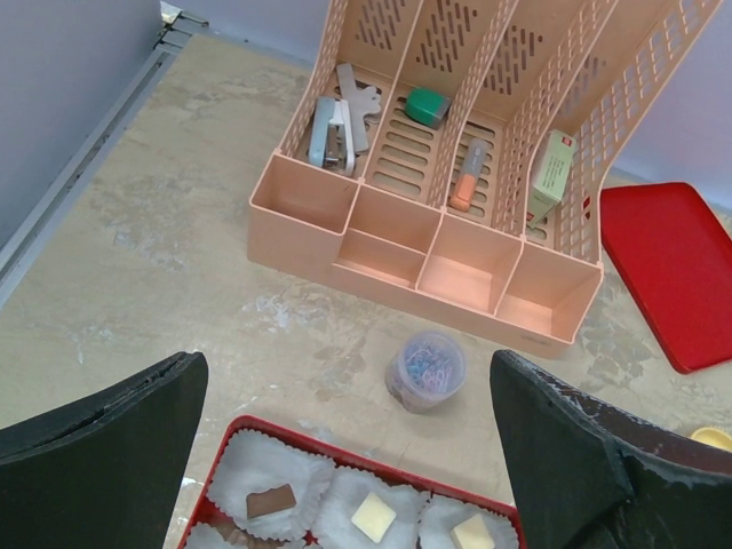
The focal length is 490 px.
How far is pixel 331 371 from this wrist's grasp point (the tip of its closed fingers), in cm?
30.2

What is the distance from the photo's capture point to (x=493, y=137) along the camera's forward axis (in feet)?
2.107

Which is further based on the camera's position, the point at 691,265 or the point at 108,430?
the point at 691,265

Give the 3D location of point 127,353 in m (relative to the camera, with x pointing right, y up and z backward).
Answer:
(-0.200, -0.067, -0.412)

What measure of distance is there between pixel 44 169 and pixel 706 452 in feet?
1.913

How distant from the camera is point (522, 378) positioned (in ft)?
0.389

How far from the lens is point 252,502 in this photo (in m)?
0.358

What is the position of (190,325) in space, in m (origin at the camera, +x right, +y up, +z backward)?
(-0.156, -0.045, -0.436)

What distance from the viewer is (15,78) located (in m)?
0.436

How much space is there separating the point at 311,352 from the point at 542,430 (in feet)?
1.171

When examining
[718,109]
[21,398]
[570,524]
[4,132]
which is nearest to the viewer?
[570,524]

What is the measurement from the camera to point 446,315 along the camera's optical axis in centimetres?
47.9

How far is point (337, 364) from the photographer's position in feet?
1.470

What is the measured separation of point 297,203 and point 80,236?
203mm

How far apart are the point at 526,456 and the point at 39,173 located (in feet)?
1.785

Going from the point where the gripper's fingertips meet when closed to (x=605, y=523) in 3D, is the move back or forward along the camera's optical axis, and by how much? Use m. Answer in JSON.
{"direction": "back", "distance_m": 0.071}

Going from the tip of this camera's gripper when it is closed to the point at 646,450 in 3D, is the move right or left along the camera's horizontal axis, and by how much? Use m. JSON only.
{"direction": "right", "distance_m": 0.049}

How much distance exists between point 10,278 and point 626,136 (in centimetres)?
59.5

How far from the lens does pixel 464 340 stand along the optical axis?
0.490m

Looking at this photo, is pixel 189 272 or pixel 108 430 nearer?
pixel 108 430

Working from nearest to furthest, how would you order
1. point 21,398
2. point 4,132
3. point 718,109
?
1. point 21,398
2. point 4,132
3. point 718,109

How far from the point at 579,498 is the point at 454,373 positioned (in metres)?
0.336

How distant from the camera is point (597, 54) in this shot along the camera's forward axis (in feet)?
1.781

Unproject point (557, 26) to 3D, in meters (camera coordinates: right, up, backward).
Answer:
(0.209, 0.270, -0.533)

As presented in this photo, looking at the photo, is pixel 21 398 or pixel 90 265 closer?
pixel 21 398

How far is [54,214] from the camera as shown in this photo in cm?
47.6

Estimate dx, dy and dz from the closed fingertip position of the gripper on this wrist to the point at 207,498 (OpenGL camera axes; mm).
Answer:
(-110, -137, -210)
